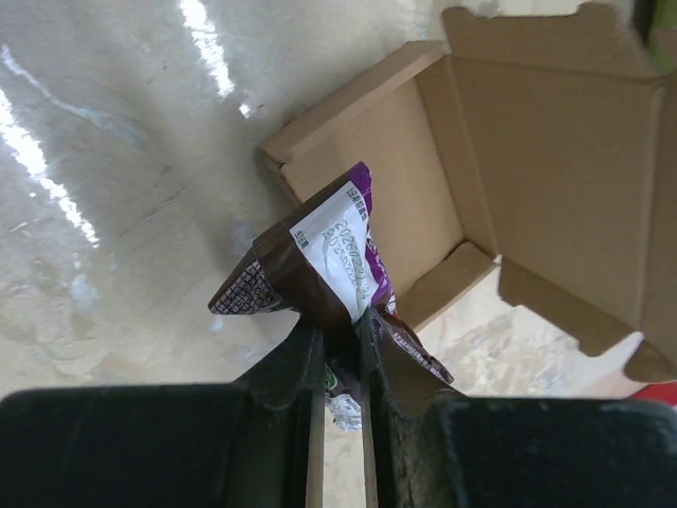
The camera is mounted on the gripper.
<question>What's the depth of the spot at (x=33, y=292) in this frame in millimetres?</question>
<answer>about 161 mm</answer>
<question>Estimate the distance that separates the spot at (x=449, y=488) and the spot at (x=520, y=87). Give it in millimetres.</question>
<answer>about 144 mm</answer>
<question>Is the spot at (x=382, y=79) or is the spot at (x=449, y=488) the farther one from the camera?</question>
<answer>the spot at (x=382, y=79)</answer>
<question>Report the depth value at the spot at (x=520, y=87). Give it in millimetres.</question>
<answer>about 143 mm</answer>
